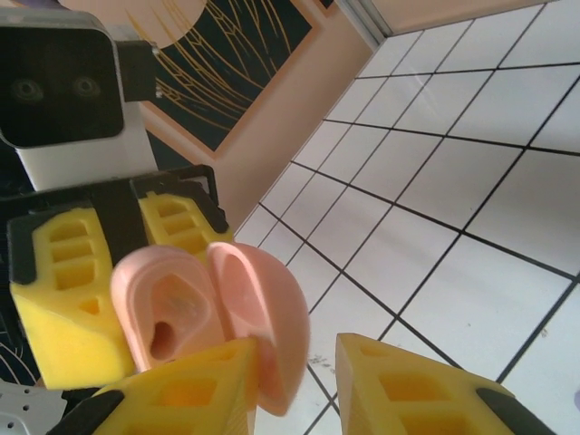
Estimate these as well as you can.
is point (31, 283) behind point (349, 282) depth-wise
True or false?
False
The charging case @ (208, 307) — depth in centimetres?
Maybe 9.1 centimetres.
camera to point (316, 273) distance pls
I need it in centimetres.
I'd say 45.2 centimetres.
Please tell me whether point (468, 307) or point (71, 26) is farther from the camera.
The more distant is point (468, 307).
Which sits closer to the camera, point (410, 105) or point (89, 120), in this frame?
Point (89, 120), I think.
